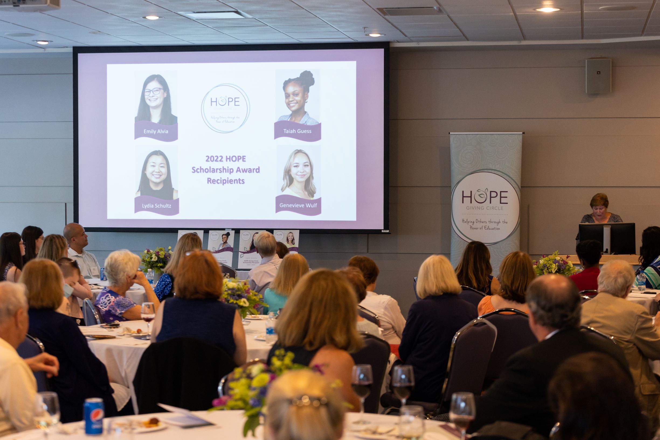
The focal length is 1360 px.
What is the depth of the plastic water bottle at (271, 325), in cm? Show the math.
Endpoints: (271, 311), (271, 344)
Actual size ≈ 19.5 cm
Size in pixels = 344 - 311 = 33 px
Distance = focal length * actual size / size in pixels = 1360 * 19.5 / 33 = 803.6 cm
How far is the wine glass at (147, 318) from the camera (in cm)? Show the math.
Endpoints: (148, 302), (148, 332)
Actual size ≈ 17.9 cm
Size in pixels = 332 - 302 = 30 px
Distance = focal length * actual size / size in pixels = 1360 * 17.9 / 30 = 811.5 cm
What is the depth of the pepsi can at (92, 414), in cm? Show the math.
Endpoints: (94, 397), (94, 434)
Actual size ≈ 11.7 cm
Size in pixels = 434 - 397 = 37 px
Distance = focal length * actual size / size in pixels = 1360 * 11.7 / 37 = 430.1 cm
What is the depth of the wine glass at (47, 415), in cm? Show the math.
Endpoints: (47, 391), (47, 438)
Actual size ≈ 14.0 cm
Size in pixels = 438 - 391 = 47 px
Distance = focal length * actual size / size in pixels = 1360 * 14.0 / 47 = 405.1 cm
